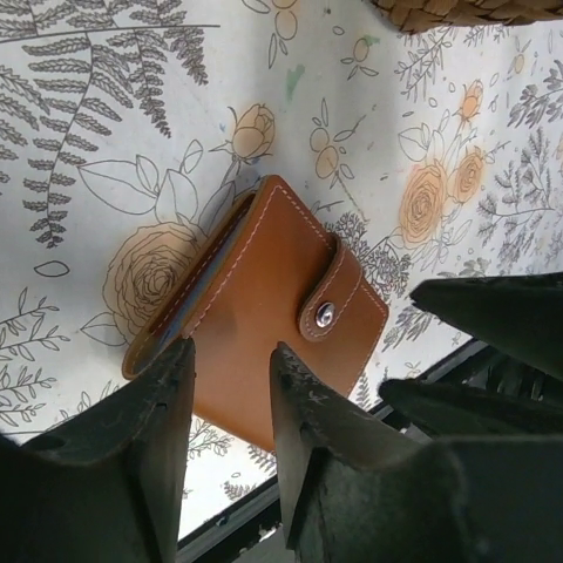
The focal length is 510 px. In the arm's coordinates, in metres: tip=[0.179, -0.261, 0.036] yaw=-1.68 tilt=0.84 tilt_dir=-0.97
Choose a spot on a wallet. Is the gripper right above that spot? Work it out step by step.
Wallet: at (273, 287)
Going straight down, the gripper lands at: (210, 339)
Gap right in the image ≈ 0.027 m
Gap up in the image ≈ 0.010 m
Image right, in the arm's axes = (cos(yaw), sin(yaw)) = (cos(-1.68), sin(-1.68)) = (-0.109, -0.994)
Image up, in the arm's axes = (-sin(yaw), cos(yaw)) = (0.994, -0.109)
Move = gap right × image right + gap up × image up = 0.027 × (-0.109, -0.994) + 0.010 × (0.994, -0.109) = (0.007, -0.028) m
New position = tip + move = (0.179, -0.261) + (0.007, -0.028) = (0.186, -0.289) m
Length of the move = √(0.007² + (-0.028)²) = 0.029 m
Lined up (within 0.02 m)? 0.029 ≥ 0.02, so no
